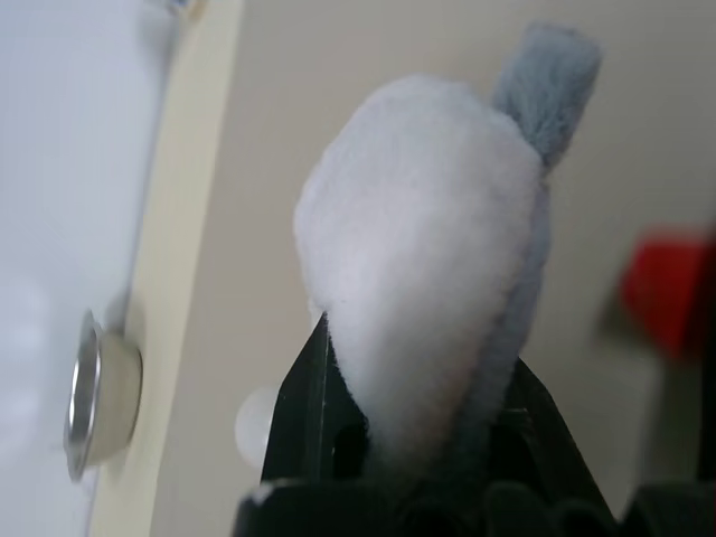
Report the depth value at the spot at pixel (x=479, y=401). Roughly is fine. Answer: 6 cm
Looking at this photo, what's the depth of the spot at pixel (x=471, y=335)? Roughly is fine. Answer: 6 cm
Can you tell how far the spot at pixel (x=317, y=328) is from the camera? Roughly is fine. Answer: 7 cm
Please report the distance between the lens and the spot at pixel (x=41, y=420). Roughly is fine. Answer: 53 cm
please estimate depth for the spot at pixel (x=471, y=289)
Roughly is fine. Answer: 6 cm
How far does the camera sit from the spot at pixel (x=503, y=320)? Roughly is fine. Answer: 6 cm
